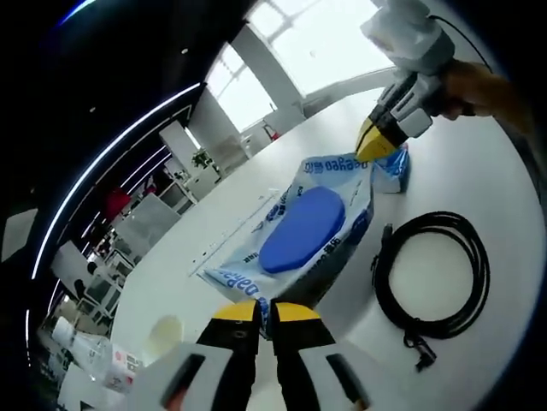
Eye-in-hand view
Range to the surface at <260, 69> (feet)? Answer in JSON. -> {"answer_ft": 8}
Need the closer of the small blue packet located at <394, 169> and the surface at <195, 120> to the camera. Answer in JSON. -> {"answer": "small blue packet located at <394, 169>"}
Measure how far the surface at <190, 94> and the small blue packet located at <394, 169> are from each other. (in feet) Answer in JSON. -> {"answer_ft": 19}
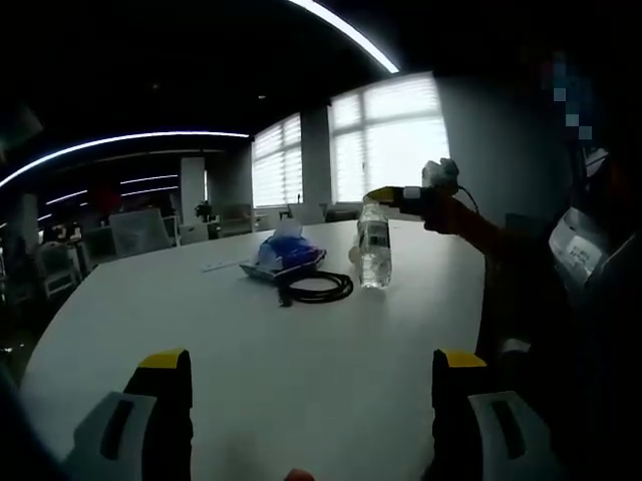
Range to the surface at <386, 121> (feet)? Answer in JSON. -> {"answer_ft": 8}
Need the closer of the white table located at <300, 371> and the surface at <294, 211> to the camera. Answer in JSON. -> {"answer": "white table located at <300, 371>"}
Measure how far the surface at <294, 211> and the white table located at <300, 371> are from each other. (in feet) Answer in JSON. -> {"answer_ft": 7}
